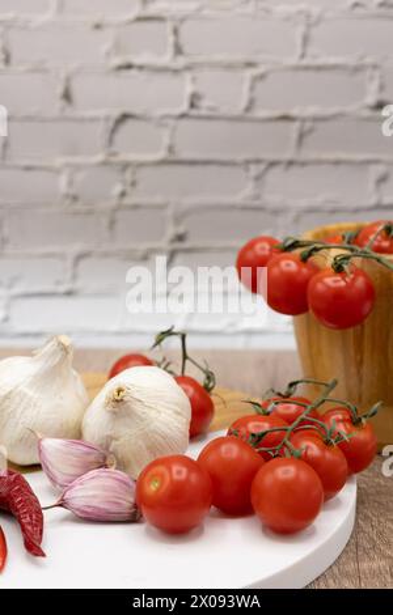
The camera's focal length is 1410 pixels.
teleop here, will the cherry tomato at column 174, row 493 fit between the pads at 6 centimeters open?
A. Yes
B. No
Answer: A. Yes
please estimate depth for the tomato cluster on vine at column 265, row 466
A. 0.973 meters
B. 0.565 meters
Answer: B. 0.565 meters
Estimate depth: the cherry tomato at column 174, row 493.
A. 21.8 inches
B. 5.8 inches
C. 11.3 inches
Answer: A. 21.8 inches
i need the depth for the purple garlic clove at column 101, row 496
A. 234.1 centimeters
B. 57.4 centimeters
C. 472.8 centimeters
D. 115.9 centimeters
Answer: B. 57.4 centimeters
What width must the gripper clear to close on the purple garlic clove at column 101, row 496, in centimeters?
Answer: 2.1 centimeters.
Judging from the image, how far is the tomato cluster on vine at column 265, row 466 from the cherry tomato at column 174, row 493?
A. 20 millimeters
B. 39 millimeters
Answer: B. 39 millimeters
